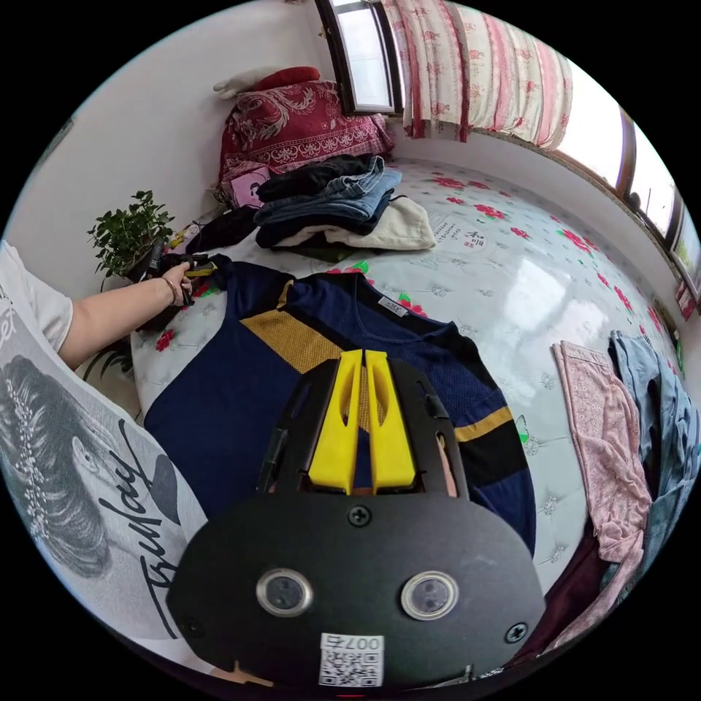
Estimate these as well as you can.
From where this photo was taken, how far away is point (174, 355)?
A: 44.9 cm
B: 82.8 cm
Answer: A
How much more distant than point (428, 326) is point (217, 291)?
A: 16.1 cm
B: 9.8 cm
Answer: A
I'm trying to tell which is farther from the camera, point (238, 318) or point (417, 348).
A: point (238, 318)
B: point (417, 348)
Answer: A
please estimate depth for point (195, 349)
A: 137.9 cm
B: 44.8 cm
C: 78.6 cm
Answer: B
